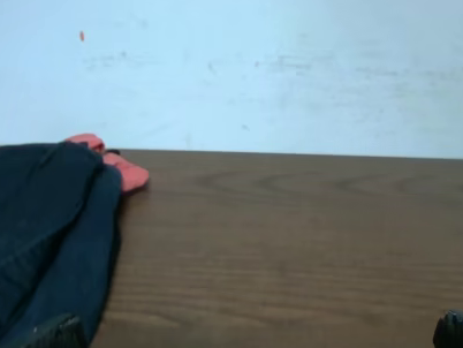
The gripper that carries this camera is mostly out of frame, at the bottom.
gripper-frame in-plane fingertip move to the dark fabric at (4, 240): 22cm to the left and 10cm down.
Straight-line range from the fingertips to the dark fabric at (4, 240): 32cm.
